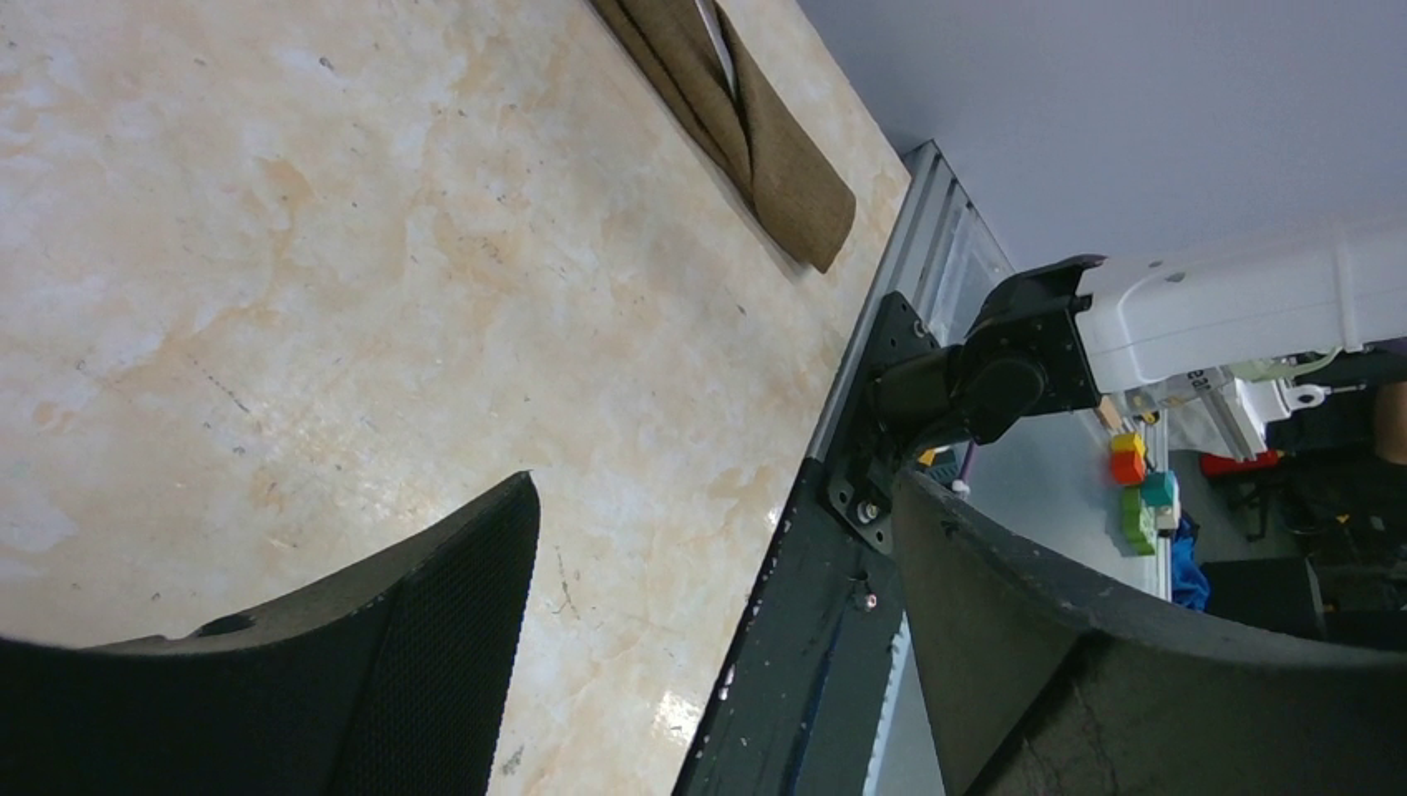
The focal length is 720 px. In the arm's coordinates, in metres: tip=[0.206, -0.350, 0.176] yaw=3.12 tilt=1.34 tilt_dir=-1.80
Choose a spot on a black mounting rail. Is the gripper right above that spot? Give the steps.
Black mounting rail: at (813, 647)
Spot straight below the gripper: (419, 577)
Error right in the image ≈ 0.221 m
Error up in the image ≈ -0.014 m
Image right, in the arm's axes = (cos(yaw), sin(yaw)) = (cos(3.12), sin(3.12)) = (-1.000, 0.022)
Image up, in the arm's axes = (-sin(yaw), cos(yaw)) = (-0.022, -1.000)
Move = error right × image right + error up × image up = 0.221 × (-1.000, 0.022) + (-0.014) × (-0.022, -1.000) = (-0.221, 0.019) m
New position = tip + move = (0.206, -0.350) + (-0.221, 0.019) = (-0.015, -0.331) m
Length of the move = √((-0.221)² + 0.019²) = 0.222 m
Lined up (within 0.02 m)? 0.222 ≥ 0.02, so no
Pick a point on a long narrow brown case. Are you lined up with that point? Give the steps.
Long narrow brown case: at (747, 118)
Spot straight below the gripper: (419, 577)
Error right in the image ≈ 0.141 m
Error up in the image ≈ 0.285 m
Image right, in the arm's axes = (cos(yaw), sin(yaw)) = (cos(3.12), sin(3.12)) = (-1.000, 0.022)
Image up, in the arm's axes = (-sin(yaw), cos(yaw)) = (-0.022, -1.000)
Move = error right × image right + error up × image up = 0.141 × (-1.000, 0.022) + 0.285 × (-0.022, -1.000) = (-0.147, -0.282) m
New position = tip + move = (0.206, -0.350) + (-0.147, -0.282) = (0.059, -0.632) m
Length of the move = √((-0.147)² + (-0.282)²) = 0.318 m
Lined up (within 0.02 m)? 0.318 ≥ 0.02, so no
